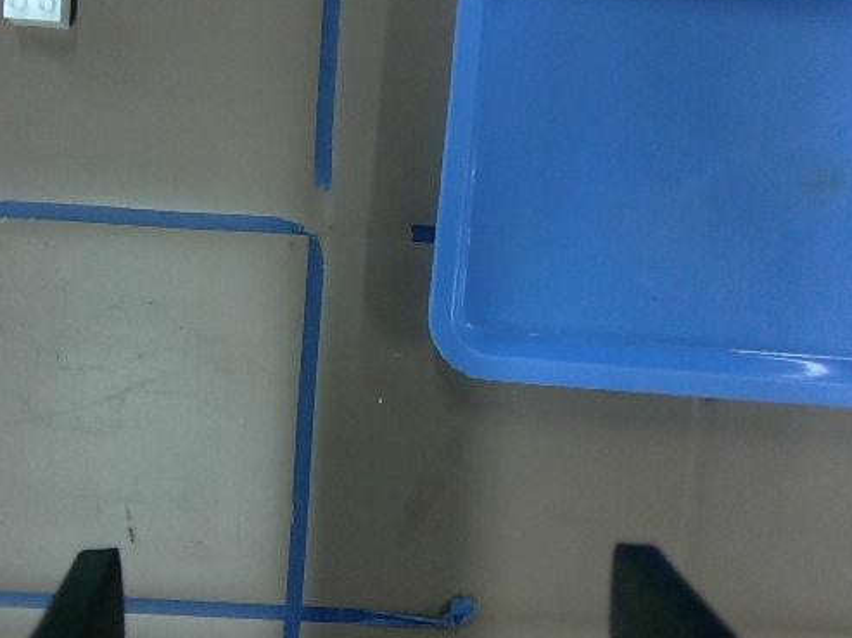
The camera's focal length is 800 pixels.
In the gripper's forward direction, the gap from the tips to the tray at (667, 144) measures 32.6 cm.
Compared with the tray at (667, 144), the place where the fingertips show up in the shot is lower.
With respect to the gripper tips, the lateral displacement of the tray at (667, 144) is 19.7 cm right.
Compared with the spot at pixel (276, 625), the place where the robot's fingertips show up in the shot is higher.
